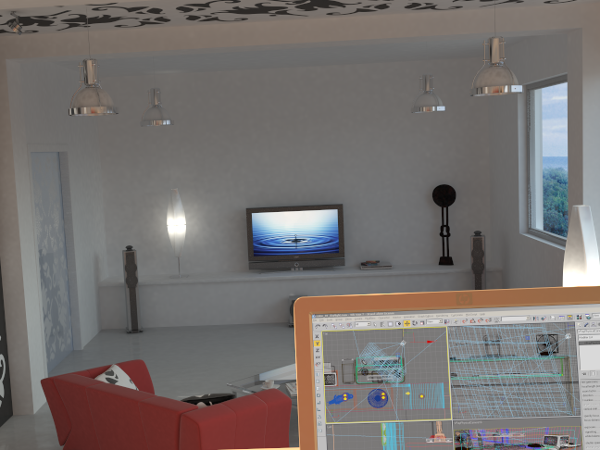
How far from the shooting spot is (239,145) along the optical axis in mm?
11656

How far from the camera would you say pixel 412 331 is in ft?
3.66

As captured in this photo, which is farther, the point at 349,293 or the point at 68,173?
the point at 349,293

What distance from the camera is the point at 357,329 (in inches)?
44.0

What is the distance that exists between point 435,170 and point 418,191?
0.37 m

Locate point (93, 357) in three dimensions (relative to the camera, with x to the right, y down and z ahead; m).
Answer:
(-2.46, 1.59, 9.67)

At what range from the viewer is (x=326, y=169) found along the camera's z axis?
38.4 ft

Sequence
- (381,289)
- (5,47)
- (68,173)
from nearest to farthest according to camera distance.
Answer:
(5,47)
(68,173)
(381,289)

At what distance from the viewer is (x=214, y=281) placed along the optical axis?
1118 centimetres

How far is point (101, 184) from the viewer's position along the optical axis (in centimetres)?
1164

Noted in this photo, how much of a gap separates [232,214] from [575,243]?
572cm

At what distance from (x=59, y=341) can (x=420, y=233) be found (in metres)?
5.24

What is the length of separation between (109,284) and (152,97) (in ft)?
10.6

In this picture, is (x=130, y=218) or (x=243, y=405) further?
(x=130, y=218)

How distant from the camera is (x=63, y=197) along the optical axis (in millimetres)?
9916

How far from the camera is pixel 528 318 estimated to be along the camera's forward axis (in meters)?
1.12

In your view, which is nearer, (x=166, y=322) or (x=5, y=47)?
(x=5, y=47)

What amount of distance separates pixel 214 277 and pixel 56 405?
5.24 m

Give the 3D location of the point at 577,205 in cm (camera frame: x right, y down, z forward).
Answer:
(251, -18, 762)

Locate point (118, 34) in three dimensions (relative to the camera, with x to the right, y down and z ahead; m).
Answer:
(-1.62, -1.70, 7.28)

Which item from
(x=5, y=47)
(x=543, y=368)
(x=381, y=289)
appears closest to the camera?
(x=543, y=368)

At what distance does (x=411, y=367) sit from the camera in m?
1.11

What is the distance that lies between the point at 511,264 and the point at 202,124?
4621 mm
